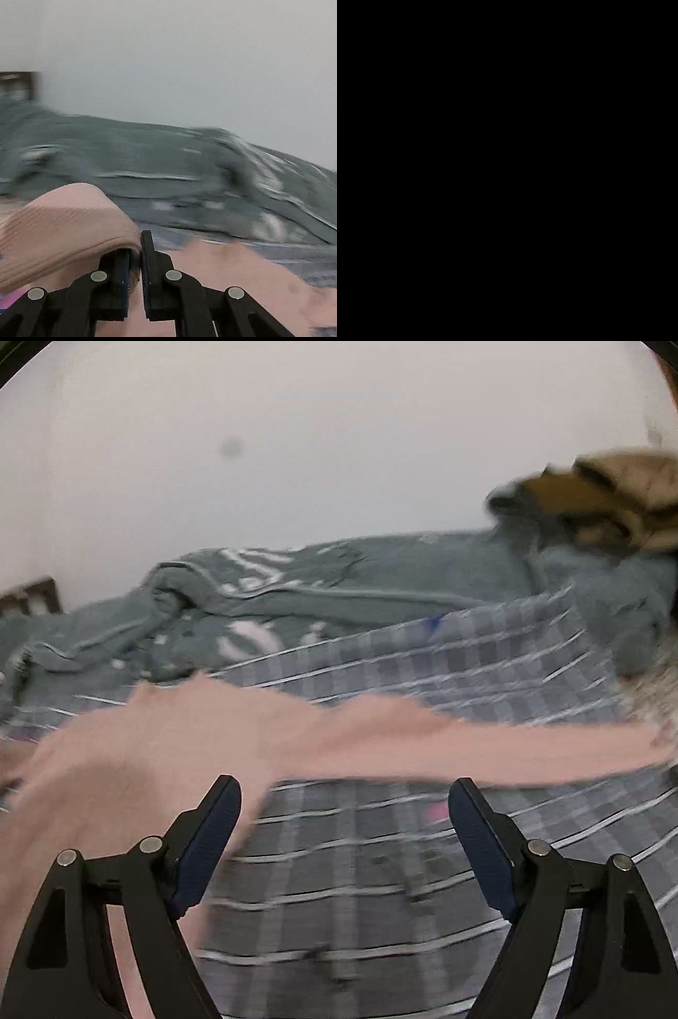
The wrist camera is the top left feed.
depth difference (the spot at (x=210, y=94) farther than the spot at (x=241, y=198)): 301 mm
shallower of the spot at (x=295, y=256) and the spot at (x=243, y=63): the spot at (x=295, y=256)
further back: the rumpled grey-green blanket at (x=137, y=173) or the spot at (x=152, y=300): the rumpled grey-green blanket at (x=137, y=173)
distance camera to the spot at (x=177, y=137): 544 mm
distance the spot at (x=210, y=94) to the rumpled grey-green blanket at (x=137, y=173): 499 mm
